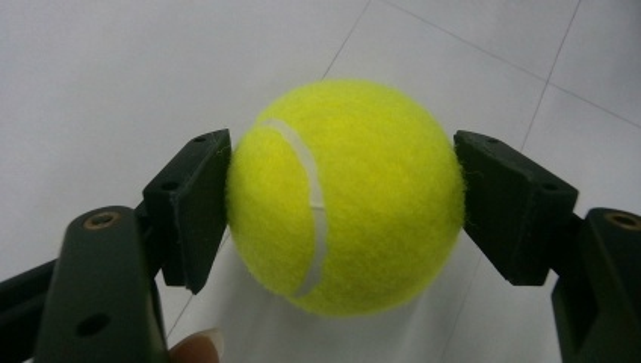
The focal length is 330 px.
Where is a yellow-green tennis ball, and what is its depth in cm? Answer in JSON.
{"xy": [345, 180], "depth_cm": 7.6}
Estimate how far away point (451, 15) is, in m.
0.160
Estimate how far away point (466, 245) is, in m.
0.132
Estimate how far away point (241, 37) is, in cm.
14.8
